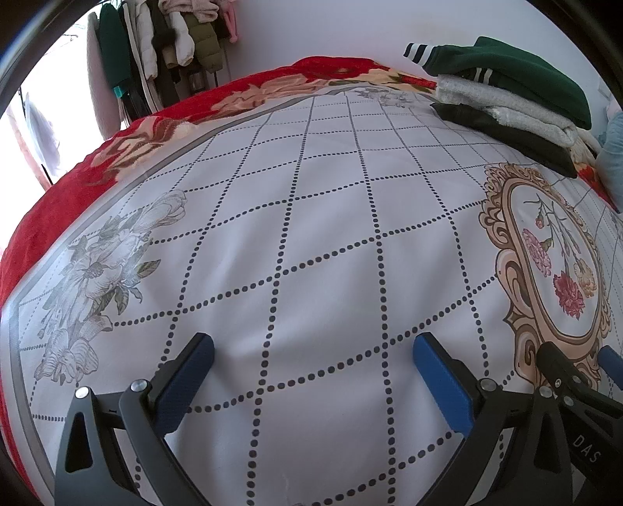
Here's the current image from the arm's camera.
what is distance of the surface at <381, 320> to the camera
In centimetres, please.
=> 10.0 cm
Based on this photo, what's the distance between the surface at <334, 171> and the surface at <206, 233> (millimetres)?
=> 102 mm
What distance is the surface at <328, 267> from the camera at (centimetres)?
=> 11.7 cm
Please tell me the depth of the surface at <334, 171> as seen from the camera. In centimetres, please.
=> 16.8 cm
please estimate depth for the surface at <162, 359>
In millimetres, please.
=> 88 mm
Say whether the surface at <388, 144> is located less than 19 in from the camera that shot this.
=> yep
